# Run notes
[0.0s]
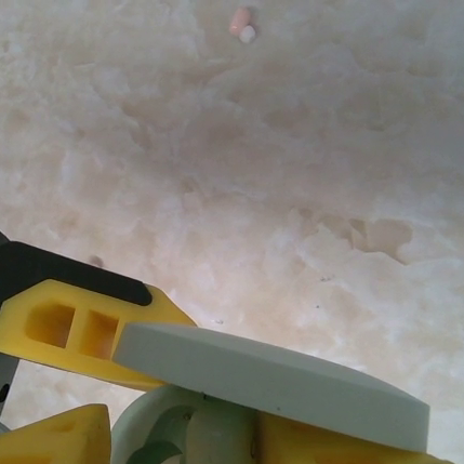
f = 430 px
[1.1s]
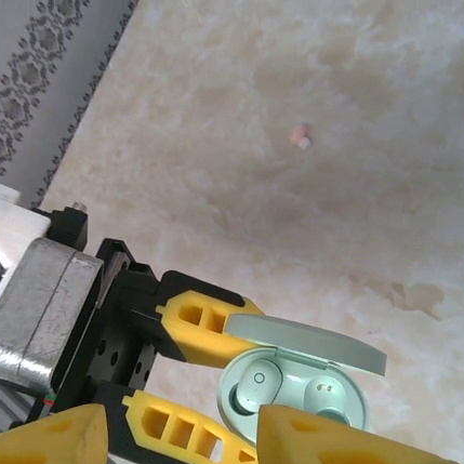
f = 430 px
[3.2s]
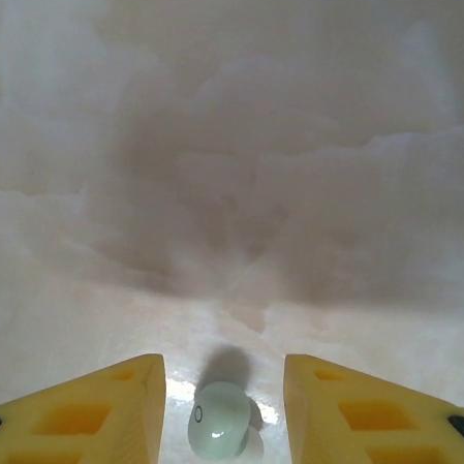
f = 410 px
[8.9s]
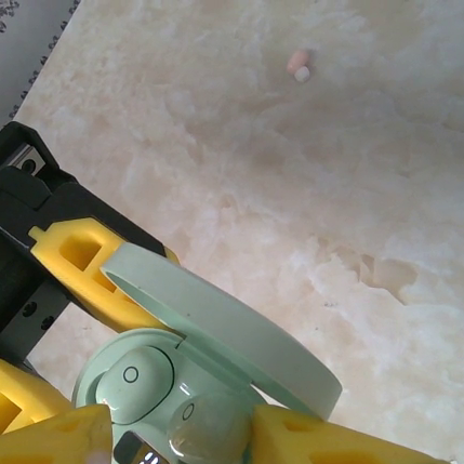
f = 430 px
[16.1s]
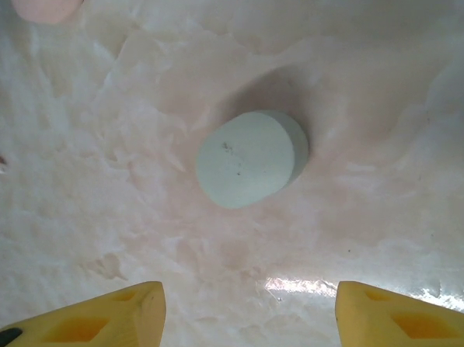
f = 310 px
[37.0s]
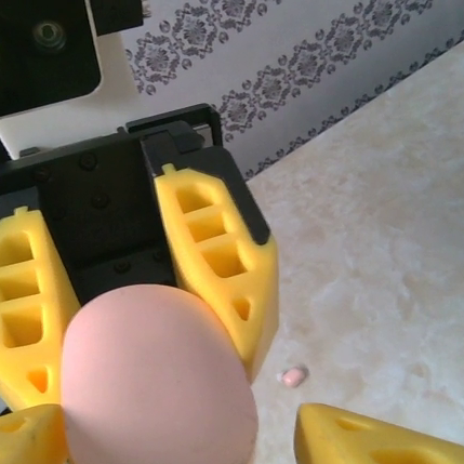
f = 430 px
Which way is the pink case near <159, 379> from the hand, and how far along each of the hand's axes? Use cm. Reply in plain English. Estimate: 0.5 centimeters left, 1.3 centimeters up and 0.1 centimeters back.
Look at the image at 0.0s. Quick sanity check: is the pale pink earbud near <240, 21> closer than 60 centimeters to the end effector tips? Yes
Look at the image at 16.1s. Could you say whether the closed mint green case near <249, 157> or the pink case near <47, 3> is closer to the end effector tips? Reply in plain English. The closed mint green case is nearest.
